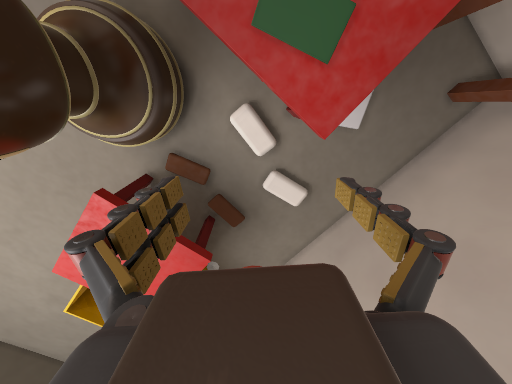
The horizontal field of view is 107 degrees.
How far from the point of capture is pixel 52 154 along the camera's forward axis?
1.063m

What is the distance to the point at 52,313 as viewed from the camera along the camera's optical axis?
165.1cm

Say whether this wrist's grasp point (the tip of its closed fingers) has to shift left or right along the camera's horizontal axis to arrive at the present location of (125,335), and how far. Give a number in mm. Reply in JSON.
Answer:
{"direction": "left", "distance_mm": 33}

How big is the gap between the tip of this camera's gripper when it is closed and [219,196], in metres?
0.994

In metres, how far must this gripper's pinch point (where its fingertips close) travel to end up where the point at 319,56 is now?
0.454

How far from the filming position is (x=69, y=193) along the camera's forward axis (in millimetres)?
1165

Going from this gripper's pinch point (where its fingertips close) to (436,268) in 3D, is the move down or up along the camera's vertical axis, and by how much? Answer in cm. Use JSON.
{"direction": "down", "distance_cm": 3.1}

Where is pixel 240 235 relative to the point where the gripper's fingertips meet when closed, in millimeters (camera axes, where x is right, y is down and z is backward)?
(-108, 295, -1129)

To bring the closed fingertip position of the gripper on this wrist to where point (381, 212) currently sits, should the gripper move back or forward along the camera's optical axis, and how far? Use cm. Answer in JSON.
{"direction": "back", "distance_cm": 5.7}

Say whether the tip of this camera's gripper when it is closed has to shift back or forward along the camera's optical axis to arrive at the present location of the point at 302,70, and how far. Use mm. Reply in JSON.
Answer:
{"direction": "forward", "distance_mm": 300}

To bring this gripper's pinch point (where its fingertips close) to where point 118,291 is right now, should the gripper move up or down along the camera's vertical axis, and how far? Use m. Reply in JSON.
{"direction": "down", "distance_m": 0.032}

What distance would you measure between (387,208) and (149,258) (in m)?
0.145

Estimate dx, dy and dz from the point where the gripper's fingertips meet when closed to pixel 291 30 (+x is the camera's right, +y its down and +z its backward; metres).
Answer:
(0.077, -0.366, -0.263)

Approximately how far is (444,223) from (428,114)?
1.895 ft

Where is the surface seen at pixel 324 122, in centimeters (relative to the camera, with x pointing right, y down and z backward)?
(18.6, -18.9, -52.0)

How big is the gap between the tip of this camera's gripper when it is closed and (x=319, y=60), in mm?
454

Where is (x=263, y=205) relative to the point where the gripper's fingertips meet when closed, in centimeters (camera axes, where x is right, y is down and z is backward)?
(4.4, 8.4, -103.0)

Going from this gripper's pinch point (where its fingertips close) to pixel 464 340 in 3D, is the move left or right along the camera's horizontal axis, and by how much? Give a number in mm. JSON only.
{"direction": "right", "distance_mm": 40}

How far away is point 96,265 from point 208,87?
1.019m

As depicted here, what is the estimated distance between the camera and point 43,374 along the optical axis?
184.9cm
